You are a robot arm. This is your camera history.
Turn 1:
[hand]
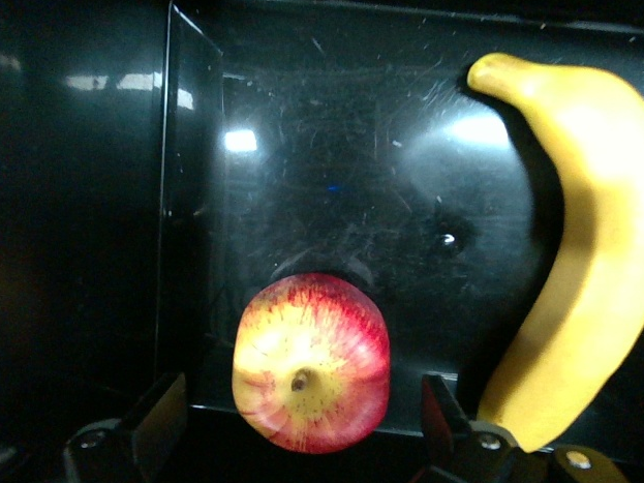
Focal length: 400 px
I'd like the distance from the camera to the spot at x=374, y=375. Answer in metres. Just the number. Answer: 0.151
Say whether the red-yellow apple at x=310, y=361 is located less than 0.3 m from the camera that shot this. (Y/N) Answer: Y
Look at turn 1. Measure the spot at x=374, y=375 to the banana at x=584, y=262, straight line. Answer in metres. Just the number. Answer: 0.103
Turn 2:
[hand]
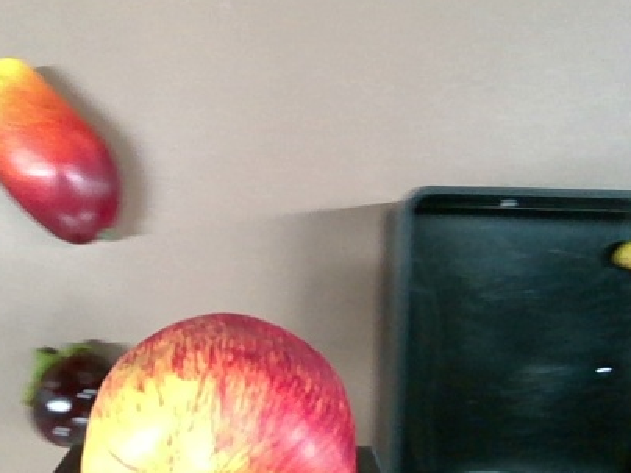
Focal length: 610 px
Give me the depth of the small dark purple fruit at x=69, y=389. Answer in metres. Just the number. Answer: 0.350
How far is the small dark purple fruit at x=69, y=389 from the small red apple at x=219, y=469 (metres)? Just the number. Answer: 0.265
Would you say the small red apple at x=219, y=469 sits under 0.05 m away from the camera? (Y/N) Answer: N
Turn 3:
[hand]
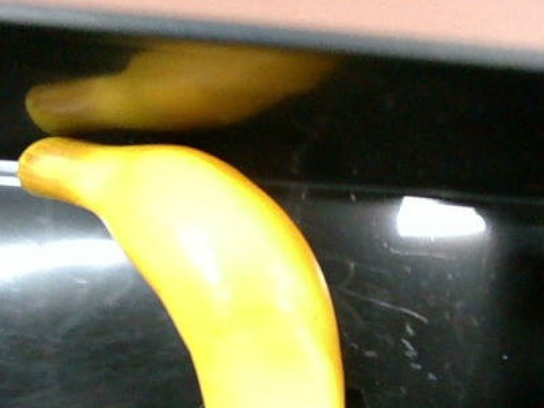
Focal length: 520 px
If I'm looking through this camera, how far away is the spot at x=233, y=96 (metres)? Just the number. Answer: 0.104
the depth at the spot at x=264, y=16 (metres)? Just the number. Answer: 0.183
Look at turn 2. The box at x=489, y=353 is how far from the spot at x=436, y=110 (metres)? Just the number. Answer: 0.164
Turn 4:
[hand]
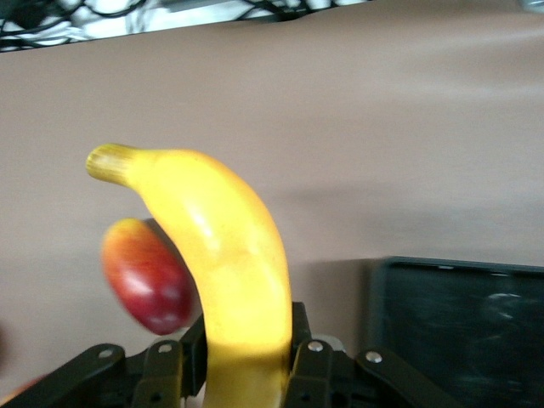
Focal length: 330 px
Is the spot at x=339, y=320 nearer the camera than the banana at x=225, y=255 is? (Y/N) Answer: N
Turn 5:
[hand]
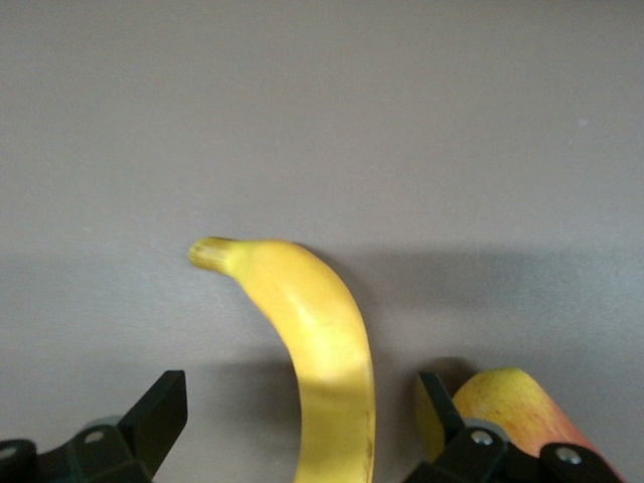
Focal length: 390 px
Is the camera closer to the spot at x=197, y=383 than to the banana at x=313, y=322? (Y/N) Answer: N
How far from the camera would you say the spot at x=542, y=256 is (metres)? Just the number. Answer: 0.199
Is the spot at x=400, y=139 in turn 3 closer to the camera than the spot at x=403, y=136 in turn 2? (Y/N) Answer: Y
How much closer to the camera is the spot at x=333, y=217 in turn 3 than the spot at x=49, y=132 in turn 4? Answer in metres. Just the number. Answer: 0.197
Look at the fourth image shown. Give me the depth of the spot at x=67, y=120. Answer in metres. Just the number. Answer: 0.371
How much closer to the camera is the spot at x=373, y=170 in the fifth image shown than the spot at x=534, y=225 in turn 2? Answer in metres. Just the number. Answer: 0.198
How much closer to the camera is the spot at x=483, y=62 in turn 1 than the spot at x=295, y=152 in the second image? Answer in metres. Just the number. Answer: 0.217
